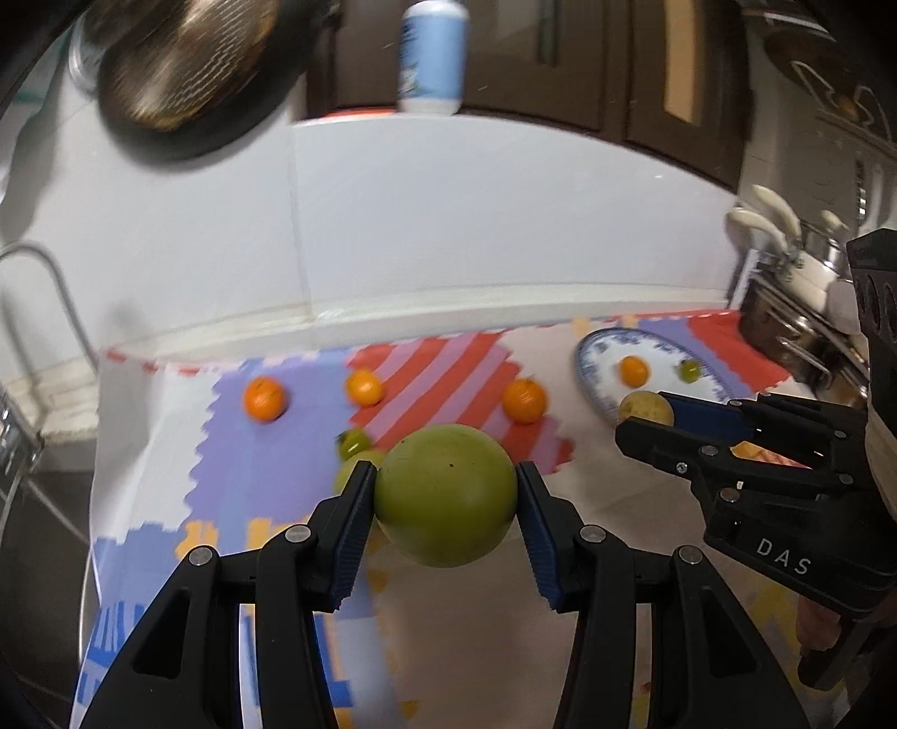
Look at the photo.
Q1. Does the large green fruit at (447, 492) stretch wider than 30 millimeters?
A1. yes

Q2. The large green fruit at (447, 492) — depth? (in mm)
A2. 91

